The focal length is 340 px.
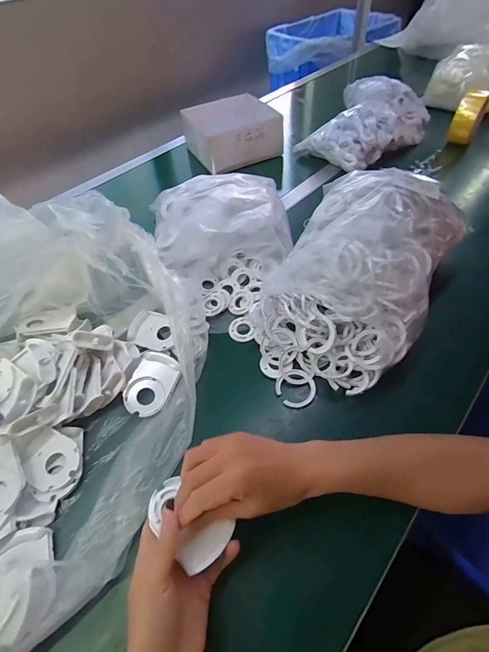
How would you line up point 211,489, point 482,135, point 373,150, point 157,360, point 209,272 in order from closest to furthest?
point 211,489
point 157,360
point 209,272
point 373,150
point 482,135

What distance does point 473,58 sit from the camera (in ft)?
2.947

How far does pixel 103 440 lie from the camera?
16.75 inches

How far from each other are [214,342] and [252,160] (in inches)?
21.81

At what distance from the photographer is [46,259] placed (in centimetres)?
47.9

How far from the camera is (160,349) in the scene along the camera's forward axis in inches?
19.38

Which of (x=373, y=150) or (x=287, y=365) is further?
(x=373, y=150)

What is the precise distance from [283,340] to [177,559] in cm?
28.2

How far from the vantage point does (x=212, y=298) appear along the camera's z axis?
0.552 m

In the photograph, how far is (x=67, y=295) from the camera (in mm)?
503

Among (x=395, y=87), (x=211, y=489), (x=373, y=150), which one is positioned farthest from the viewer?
(x=395, y=87)

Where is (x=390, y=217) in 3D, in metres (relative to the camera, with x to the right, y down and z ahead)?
(0.199, -0.148, 0.461)

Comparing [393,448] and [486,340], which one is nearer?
[393,448]

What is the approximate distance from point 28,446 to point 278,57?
6.790 ft

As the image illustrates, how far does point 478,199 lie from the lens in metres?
0.754

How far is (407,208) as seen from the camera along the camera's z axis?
46.7cm

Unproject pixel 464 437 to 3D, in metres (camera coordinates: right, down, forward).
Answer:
(0.226, 0.115, 0.347)

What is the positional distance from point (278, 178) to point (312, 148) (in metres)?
0.110

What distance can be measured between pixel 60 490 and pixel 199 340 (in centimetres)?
24.6

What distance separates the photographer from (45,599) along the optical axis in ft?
1.021

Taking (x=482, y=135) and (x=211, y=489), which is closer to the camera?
(x=211, y=489)

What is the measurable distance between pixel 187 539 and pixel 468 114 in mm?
1015

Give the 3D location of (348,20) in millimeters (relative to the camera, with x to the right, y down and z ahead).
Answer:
(559, -1644, 1815)
